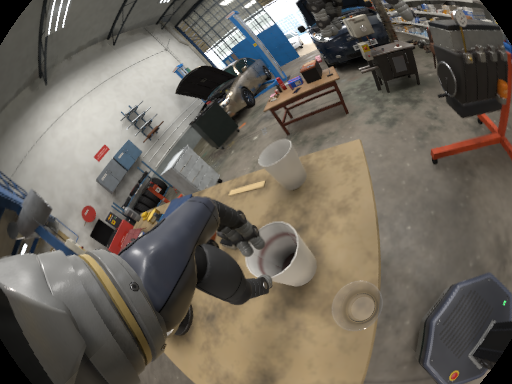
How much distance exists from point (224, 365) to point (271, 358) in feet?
0.373

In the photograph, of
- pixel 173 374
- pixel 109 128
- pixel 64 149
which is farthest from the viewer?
pixel 109 128

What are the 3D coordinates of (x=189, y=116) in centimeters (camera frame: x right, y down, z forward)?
(-253.4, -287.7, 603.5)

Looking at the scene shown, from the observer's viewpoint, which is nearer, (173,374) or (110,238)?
(173,374)

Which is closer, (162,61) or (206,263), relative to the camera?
(206,263)

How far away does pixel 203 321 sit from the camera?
335 mm

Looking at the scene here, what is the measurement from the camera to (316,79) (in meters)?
1.782

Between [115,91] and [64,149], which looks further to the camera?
[115,91]

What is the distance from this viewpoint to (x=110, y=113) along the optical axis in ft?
11.885

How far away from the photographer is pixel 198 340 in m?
0.303

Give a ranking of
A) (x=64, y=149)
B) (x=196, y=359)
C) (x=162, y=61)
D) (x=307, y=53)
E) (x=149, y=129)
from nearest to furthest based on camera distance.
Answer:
1. (x=196, y=359)
2. (x=64, y=149)
3. (x=149, y=129)
4. (x=162, y=61)
5. (x=307, y=53)

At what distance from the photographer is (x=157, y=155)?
4.830m

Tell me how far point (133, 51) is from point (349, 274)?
8.260 meters

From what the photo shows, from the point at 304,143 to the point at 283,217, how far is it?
1837mm

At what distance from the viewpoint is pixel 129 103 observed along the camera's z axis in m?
4.132

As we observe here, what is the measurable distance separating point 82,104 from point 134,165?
103.86 inches

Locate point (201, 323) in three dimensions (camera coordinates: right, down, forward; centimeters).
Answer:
(-13.2, 31.8, 33.4)

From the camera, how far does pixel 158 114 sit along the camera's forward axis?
16.348ft

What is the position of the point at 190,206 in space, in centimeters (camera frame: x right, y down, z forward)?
(-4.5, 1.0, 11.6)

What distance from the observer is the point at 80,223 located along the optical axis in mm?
2728

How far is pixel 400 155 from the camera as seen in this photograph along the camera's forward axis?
43.68 inches

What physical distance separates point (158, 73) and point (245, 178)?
730.3 cm

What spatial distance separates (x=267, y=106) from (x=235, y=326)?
2.363 meters
